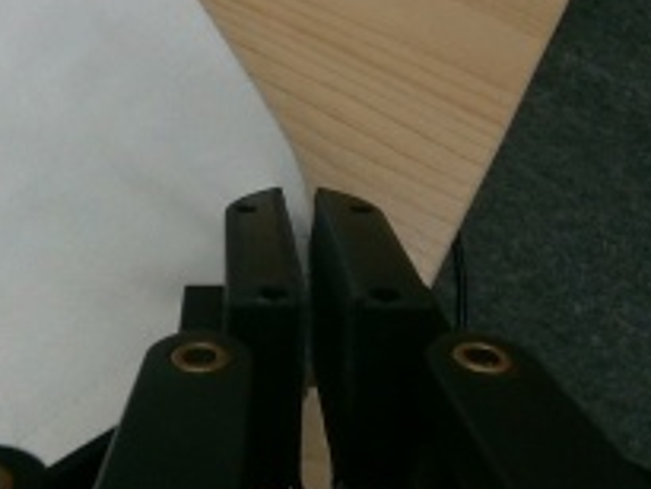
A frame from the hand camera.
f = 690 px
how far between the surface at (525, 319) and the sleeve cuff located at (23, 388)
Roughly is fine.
877 mm
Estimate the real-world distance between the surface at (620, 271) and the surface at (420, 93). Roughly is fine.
884 mm
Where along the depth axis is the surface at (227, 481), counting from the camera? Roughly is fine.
55 mm
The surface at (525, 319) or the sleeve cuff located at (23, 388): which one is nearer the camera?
the sleeve cuff located at (23, 388)
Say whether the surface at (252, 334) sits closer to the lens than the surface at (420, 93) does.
yes
